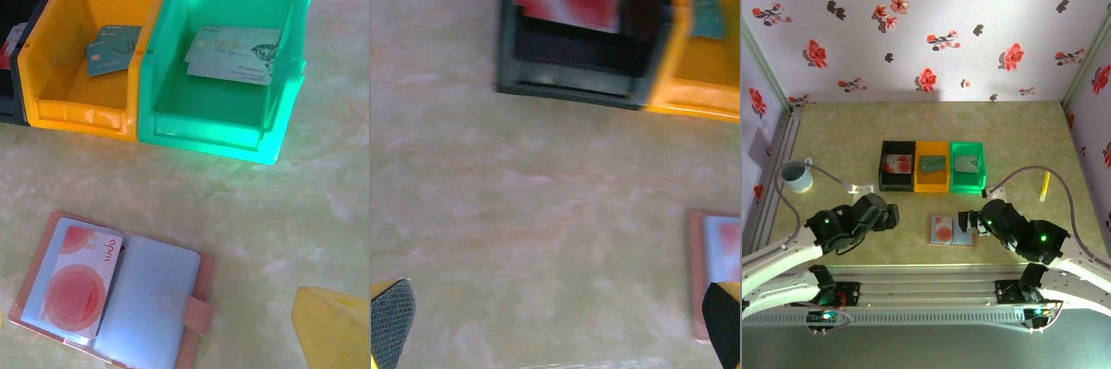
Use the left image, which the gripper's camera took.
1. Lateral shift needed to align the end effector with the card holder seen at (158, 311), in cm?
right 1cm
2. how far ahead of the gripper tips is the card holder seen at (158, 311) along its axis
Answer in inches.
4in
